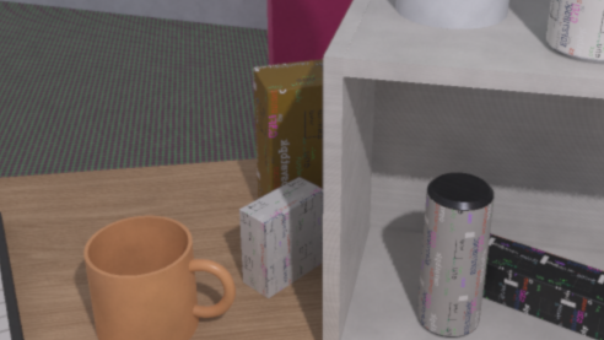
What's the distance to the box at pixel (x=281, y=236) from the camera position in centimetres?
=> 71.2
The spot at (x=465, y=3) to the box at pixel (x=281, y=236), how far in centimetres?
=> 27.2
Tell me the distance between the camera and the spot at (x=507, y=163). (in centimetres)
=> 73.3
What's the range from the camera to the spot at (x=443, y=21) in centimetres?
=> 57.1
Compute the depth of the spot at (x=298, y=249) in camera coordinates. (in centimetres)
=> 73.9
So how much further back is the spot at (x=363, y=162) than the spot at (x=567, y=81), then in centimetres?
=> 20.1
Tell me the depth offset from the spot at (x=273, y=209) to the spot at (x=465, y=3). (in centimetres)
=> -14.6
